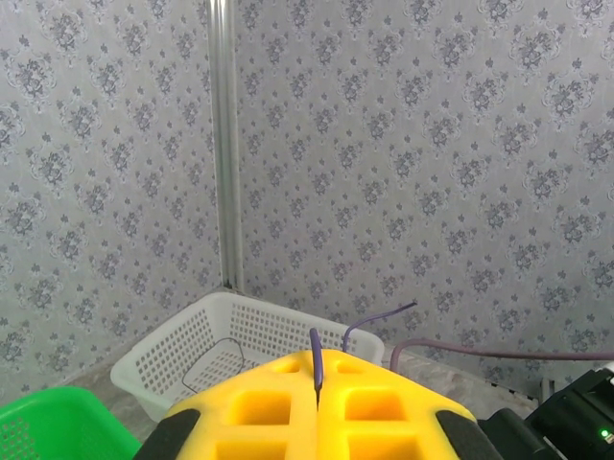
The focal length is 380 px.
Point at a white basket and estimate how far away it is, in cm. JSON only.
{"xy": [184, 349], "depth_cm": 65.1}
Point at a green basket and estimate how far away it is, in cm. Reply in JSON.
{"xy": [56, 424], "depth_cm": 49.5}
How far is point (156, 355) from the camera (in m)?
0.60
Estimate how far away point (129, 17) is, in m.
0.63
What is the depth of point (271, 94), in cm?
79.2
